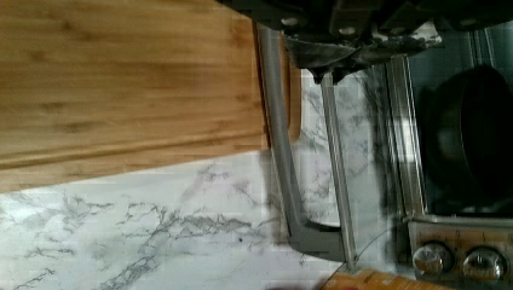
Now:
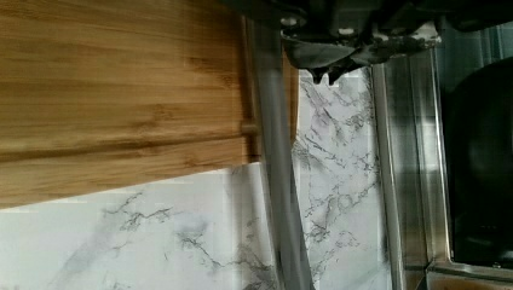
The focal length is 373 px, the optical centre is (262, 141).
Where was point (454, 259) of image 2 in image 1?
[427, 212]
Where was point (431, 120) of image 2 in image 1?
[408, 116]
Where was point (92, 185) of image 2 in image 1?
[193, 158]
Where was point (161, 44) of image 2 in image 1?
[221, 90]
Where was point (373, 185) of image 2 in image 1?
[371, 162]
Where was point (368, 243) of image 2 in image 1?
[365, 202]
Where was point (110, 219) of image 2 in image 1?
[201, 175]
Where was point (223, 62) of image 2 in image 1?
[253, 94]
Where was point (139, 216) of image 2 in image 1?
[214, 175]
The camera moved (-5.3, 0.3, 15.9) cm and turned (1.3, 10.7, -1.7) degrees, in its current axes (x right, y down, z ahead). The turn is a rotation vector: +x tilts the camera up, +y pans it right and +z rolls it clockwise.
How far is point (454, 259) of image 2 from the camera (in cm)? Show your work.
Same point in image 1: (427, 212)
Lens distortion: small
Without the rotation = (427, 212) rotated by (-1.3, -10.7, 1.7) degrees = (348, 220)
Shift in x = 348 − 454 = -106 px
Pixels from centre = 348 − 262 = 86 px
Depth = (focal length × move right − pixels from centre × move ahead) ÷ shift = (373 × (-5.3) − 86 × 15.9) ÷ (-106) = (-1976.9 − 1367.4) ÷ (-106) = -3344.3 ÷ (-106) = 31.6 cm
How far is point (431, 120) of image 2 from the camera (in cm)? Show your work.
Same point in image 1: (408, 116)
Lens distortion: small
Without the rotation = (408, 116) rotated by (-1.3, -10.7, 1.7) degrees = (333, 129)
Shift in x = 333 − 431 = -98 px
Pixels from centre = 333 − 262 = 71 px
Depth = (focal length × move right − pixels from centre × move ahead) ÷ shift = (373 × (-5.3) − 71 × 15.9) ÷ (-98) = (-1976.9 − 1128.9) ÷ (-98) = -3105.8 ÷ (-98) = 31.7 cm
